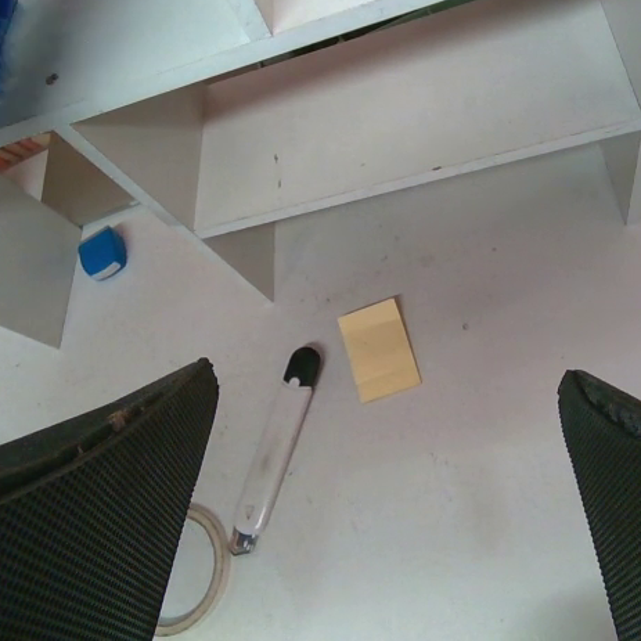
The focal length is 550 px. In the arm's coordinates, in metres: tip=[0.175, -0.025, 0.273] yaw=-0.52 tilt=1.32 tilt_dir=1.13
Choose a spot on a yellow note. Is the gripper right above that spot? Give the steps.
Yellow note: pixel (377, 344)
Where the gripper would land: (501, 495)
Error right in the image ≈ -0.092 m
Error up in the image ≈ 0.120 m
Image right, in the arm's axes = (cos(yaw), sin(yaw)) = (cos(-0.52), sin(-0.52)) = (0.868, -0.497)
Image up, in the arm's axes = (-sin(yaw), cos(yaw)) = (0.497, 0.868)
Move = error right * image right + error up * image up = -0.092 * (0.868, -0.497) + 0.120 * (0.497, 0.868) = (-0.020, 0.150) m
New position = tip + move = (0.175, -0.025) + (-0.020, 0.150) = (0.155, 0.125) m
Length of the move = sqrt((-0.020)^2 + 0.150^2) = 0.151 m
Lined up (within 0.02 m)? 0.151 >= 0.02, so no
